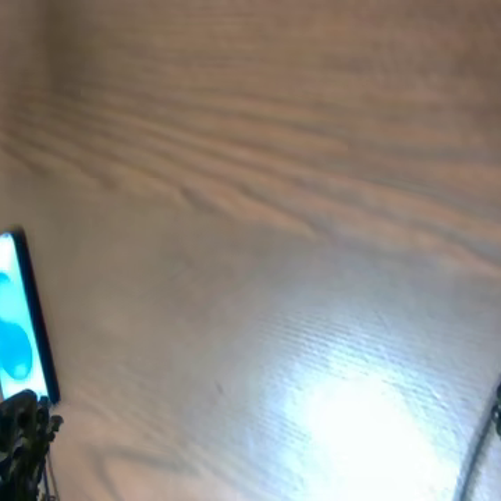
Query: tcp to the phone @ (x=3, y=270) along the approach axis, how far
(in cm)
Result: 28.1
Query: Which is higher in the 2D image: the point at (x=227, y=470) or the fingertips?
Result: the fingertips
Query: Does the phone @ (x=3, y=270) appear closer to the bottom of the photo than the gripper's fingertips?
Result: no
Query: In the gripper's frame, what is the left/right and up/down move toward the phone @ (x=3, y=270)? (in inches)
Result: 8.8 to the left; 4.4 down
